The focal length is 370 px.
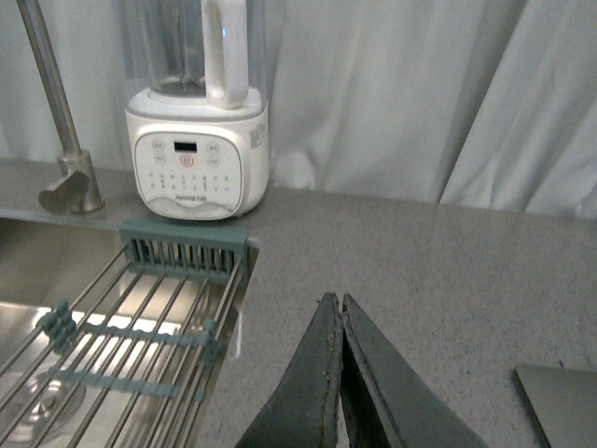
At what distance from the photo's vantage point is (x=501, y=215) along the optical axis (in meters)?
0.673

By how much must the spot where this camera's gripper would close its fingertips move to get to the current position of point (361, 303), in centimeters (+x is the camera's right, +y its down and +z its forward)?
(6.7, 7.3, 35.3)

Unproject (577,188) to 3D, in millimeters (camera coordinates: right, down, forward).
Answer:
(486, -71, 640)

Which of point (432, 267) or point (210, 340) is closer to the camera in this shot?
point (210, 340)

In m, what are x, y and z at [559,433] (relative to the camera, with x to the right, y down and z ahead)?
(0.230, 0.180, 0.326)

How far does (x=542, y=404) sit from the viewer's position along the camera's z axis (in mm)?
348

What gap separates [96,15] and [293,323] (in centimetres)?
56.9

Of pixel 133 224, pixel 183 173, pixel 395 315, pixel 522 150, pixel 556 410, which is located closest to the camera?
pixel 556 410

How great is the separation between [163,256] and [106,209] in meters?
0.124

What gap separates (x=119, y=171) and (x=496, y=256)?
0.678m

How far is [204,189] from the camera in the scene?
1.715 feet

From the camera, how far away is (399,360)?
72mm

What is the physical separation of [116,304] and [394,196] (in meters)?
0.498

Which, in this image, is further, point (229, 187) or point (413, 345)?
point (229, 187)

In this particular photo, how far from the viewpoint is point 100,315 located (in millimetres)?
511

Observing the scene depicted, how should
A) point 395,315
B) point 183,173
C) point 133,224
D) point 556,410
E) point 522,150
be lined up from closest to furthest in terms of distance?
point 556,410
point 395,315
point 183,173
point 133,224
point 522,150

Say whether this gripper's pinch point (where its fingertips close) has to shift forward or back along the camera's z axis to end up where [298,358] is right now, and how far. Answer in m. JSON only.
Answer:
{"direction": "back", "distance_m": 0.031}

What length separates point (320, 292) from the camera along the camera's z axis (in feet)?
1.533

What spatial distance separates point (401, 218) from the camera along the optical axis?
0.637m

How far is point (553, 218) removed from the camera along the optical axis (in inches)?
26.67

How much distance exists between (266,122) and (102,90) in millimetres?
317

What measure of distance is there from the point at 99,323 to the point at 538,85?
2.458 ft

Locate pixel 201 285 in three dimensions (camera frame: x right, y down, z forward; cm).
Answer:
(-15.3, 8.8, 58.4)

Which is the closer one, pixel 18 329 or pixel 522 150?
pixel 18 329

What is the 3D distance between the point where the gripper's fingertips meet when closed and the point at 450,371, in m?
0.338

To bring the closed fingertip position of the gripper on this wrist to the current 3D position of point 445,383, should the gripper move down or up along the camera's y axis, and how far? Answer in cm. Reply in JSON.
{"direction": "down", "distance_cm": 13.5}

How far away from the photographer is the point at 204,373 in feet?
1.359
